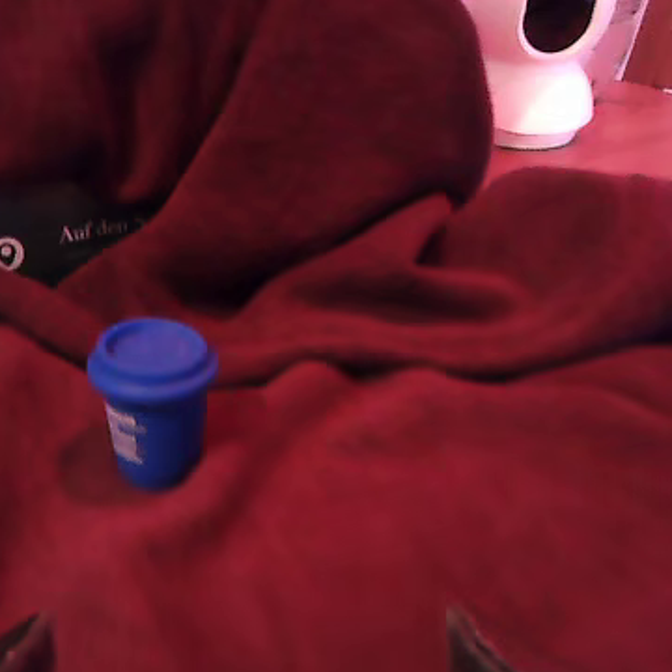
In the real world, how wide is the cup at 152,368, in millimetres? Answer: About 29 millimetres.
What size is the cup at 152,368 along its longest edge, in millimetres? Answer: Around 46 millimetres, longest side.
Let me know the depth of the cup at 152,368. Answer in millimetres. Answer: 225 millimetres.
